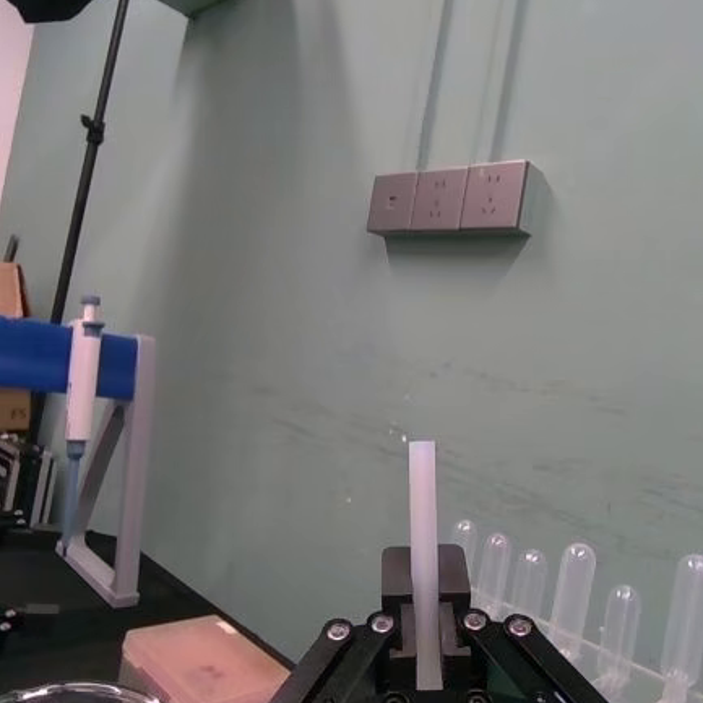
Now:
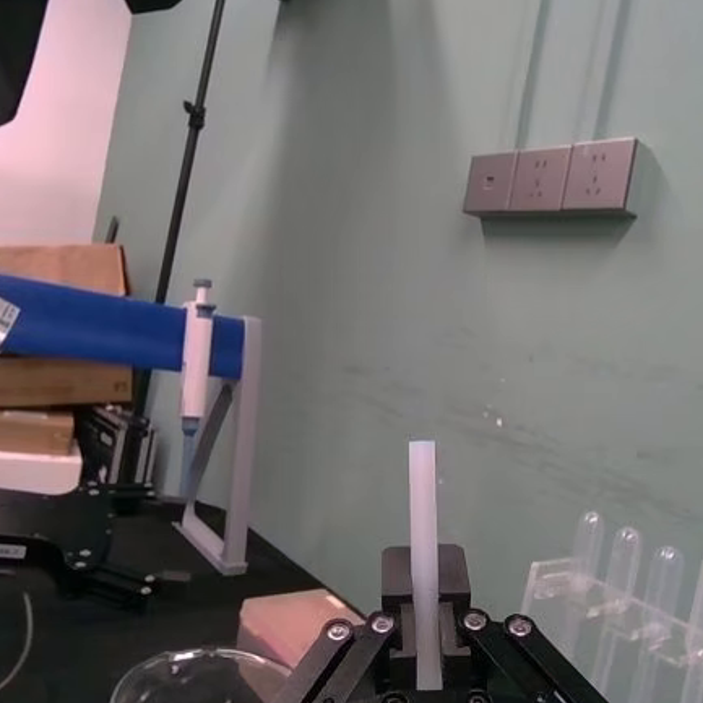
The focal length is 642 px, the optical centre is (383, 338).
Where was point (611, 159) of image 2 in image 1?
[504, 181]
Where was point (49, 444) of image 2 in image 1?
out of view
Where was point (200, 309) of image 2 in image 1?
[87, 327]
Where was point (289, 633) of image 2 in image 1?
[173, 664]
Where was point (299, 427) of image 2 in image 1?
[206, 451]
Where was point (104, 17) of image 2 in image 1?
[2, 30]
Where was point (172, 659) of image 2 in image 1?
[21, 699]
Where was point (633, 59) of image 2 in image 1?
[524, 86]
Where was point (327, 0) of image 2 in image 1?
[234, 20]
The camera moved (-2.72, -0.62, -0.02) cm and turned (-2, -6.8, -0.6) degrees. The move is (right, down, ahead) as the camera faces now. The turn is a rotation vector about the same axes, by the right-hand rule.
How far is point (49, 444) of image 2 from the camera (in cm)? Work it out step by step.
Match in image 1: out of view, so can't triangulate
Depth by eye ≈ 164.9 cm
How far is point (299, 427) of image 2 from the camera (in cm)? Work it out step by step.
Match in image 1: (206, 451)
Lens distortion: small
Without the rotation = (206, 451) rotated by (2, 6.8, 0.6) degrees = (285, 424)
Shift in x = 285 − 299 = -14 px
Pixels from centre = 285 − 383 = -98 px
Depth = (focal length × move right − pixels from centre × move ahead) ÷ shift = (642 × (-2.72) − (-98) × (-0.02)) ÷ (-14) = (-1746.24 − 1.96) ÷ (-14) = -1748.2 ÷ (-14) = 124.9 cm
